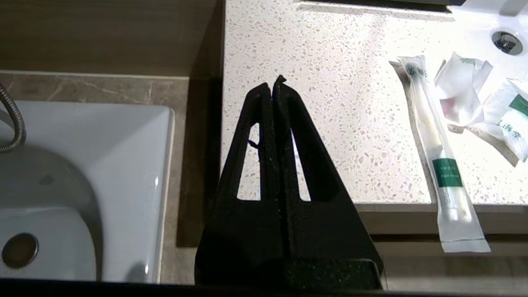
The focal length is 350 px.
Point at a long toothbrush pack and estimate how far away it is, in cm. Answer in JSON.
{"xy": [437, 149], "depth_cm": 34.3}
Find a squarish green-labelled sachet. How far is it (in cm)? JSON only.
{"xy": [514, 118], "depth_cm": 36.0}
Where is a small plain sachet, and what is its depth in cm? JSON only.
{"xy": [460, 86], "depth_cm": 38.1}
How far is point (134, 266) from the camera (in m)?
0.469
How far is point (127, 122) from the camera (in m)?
0.595
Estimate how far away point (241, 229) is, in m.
0.075
